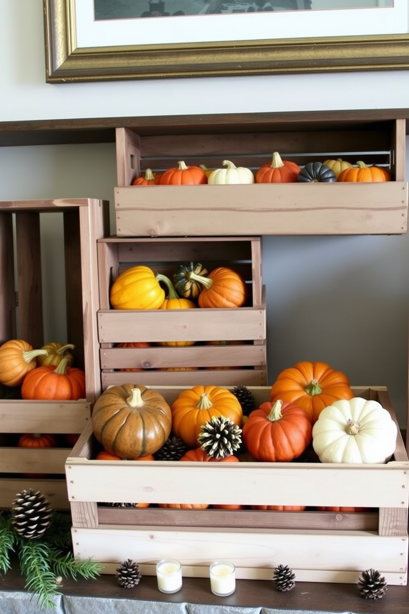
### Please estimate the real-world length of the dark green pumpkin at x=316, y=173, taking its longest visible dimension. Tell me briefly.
Somewhere around 0.08 metres.

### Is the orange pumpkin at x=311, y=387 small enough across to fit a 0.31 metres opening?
yep

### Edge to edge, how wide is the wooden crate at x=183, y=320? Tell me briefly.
Maybe 0.36 metres.

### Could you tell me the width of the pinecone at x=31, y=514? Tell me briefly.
I'd put it at 0.08 metres.

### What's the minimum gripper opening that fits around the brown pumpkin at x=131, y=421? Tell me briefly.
Approximately 0.15 metres.

